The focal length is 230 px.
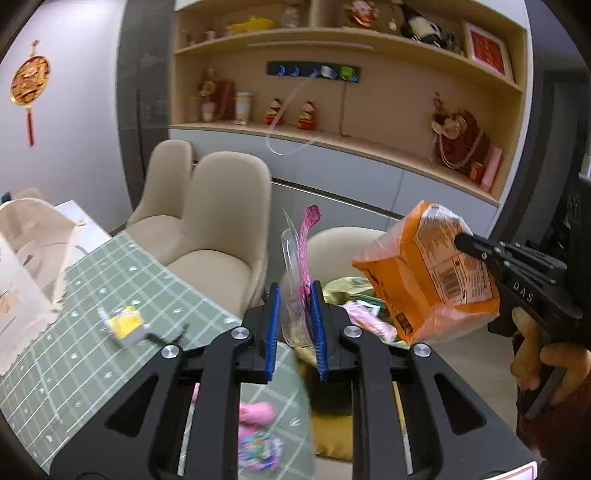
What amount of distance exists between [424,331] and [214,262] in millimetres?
941

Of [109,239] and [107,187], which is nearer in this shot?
[109,239]

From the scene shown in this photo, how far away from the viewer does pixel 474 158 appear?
2.434 ft

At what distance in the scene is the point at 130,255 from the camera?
1.576 ft

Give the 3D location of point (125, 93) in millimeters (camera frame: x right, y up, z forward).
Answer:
(-1286, 1087, 1117)

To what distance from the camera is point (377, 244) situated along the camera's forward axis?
0.233 metres

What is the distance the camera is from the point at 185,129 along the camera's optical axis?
104.8cm

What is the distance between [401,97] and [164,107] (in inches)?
51.40

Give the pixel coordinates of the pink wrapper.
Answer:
[303,258]

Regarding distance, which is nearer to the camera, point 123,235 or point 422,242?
point 422,242

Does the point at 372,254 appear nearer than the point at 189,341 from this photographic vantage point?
Yes

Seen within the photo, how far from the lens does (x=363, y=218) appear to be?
2.878ft

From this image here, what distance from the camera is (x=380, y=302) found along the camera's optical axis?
447 mm

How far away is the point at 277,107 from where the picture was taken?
1.024 metres

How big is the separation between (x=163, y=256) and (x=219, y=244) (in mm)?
292

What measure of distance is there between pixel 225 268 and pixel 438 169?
3.320 ft

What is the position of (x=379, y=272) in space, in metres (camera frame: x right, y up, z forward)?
(0.095, -0.041, 0.233)

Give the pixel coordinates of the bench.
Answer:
(92, 332)

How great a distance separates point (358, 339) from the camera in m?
0.071
